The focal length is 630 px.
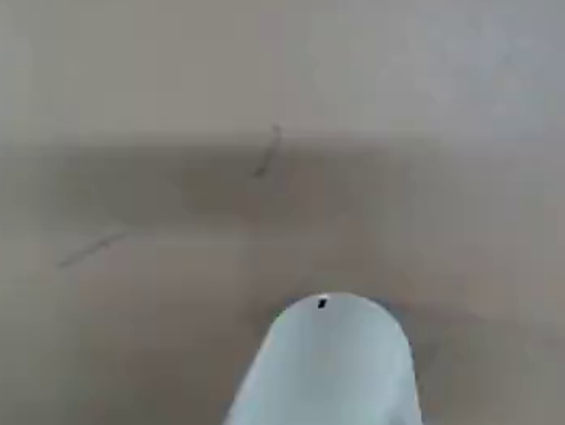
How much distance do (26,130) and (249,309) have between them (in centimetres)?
11.0

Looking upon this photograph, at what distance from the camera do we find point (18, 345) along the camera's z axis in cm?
26.6

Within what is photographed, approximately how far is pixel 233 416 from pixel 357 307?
0.265ft

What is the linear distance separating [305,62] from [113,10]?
7.4cm

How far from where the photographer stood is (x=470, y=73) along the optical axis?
0.727ft

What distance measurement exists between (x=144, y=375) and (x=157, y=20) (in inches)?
5.50

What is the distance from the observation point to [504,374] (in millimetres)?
237

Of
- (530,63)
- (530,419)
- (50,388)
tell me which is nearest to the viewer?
(530,63)

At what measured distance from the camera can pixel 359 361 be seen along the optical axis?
6.63 inches

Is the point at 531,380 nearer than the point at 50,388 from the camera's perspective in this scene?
Yes

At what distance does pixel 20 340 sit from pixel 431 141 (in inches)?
7.26

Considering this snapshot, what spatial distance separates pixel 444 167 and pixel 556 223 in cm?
4.7

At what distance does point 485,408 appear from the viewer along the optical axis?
0.241 metres

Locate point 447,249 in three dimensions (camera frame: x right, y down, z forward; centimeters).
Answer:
(6.3, 1.4, 23.3)

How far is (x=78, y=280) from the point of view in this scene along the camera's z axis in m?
0.257

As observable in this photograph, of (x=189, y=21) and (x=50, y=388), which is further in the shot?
(x=50, y=388)

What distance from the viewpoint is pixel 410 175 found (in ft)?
0.756

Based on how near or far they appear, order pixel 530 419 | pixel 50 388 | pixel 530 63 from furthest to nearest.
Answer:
pixel 50 388, pixel 530 419, pixel 530 63

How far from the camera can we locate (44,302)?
261 millimetres

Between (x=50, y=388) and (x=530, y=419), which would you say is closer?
(x=530, y=419)

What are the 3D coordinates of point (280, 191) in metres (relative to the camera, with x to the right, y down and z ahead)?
(0.000, -0.008, 0.239)

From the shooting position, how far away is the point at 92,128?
0.807ft

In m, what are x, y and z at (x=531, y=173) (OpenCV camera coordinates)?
(0.092, -0.014, 0.224)
